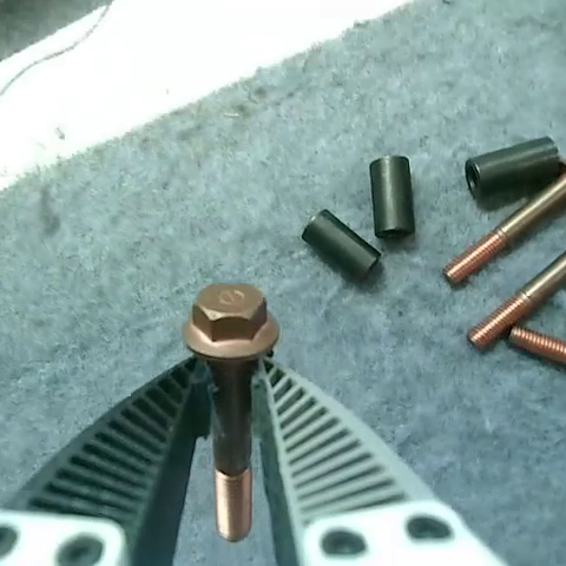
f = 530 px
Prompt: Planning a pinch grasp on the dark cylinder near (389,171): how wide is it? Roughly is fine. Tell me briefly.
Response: Somewhere near 17 mm.

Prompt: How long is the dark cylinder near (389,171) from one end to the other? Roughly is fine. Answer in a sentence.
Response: I'd say 36 mm.

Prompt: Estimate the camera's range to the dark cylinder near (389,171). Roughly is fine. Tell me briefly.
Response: Maybe 238 mm.

